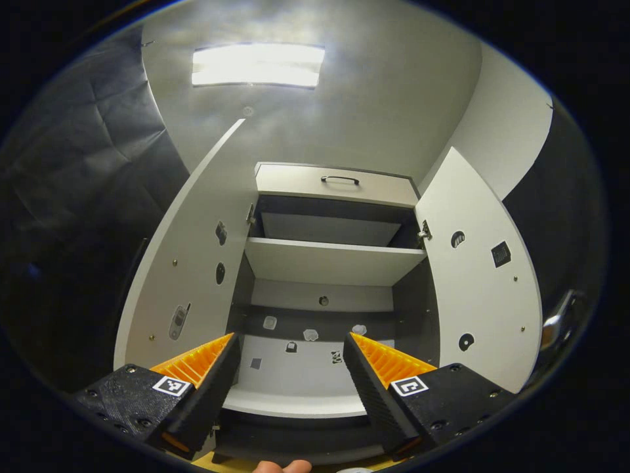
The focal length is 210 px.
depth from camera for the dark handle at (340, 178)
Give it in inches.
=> 24.4
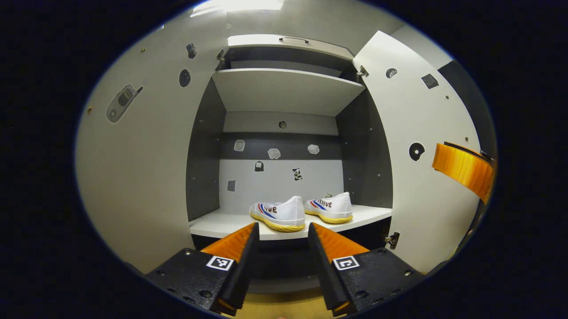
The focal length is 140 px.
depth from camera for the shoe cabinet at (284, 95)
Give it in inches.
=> 17.3
